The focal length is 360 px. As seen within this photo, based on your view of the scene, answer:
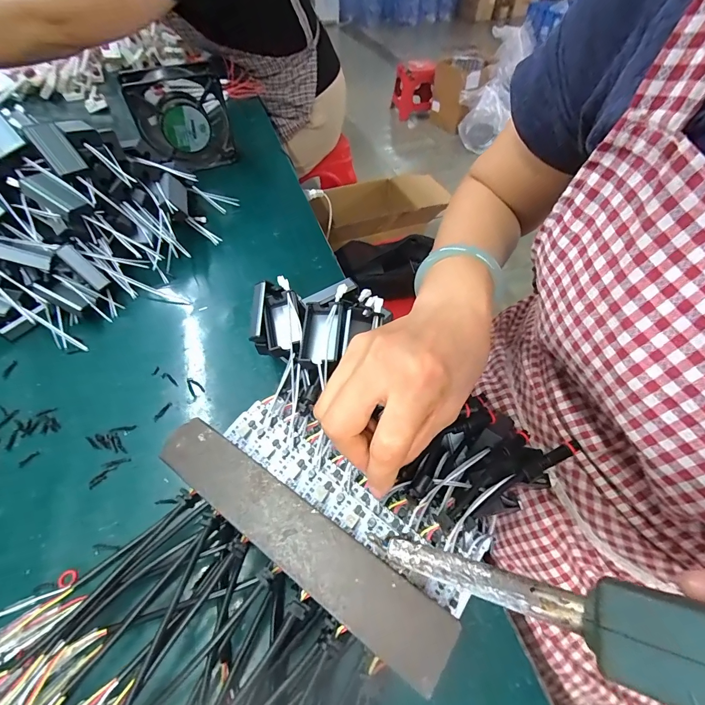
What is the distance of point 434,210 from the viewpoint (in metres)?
0.944

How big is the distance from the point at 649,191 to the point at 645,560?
242mm

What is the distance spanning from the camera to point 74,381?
318 mm

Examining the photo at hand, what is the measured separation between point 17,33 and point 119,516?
0.836 meters

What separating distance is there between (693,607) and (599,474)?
0.601 ft

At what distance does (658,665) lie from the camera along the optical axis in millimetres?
101

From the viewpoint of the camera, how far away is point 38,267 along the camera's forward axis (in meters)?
0.346

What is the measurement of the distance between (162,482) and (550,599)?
252 millimetres

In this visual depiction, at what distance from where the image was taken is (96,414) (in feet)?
0.979

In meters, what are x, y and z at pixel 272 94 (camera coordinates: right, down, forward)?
(-0.204, -0.655, 0.909)

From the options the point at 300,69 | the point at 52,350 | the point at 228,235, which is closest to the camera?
the point at 52,350

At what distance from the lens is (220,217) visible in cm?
47.5

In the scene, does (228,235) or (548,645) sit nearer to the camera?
(548,645)

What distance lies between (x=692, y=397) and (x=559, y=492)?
0.519ft

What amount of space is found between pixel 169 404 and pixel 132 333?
0.101 meters

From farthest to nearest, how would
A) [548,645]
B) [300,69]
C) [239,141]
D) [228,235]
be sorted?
1. [300,69]
2. [239,141]
3. [228,235]
4. [548,645]

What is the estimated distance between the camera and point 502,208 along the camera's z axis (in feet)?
1.081

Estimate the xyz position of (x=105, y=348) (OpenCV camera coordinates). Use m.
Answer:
(-0.237, -0.004, 0.343)

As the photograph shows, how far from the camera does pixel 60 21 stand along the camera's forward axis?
0.579 m

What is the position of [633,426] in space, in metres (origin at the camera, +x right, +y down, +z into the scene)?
(0.146, 0.039, 0.186)

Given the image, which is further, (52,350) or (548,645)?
(52,350)

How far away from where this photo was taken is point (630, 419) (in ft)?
0.614
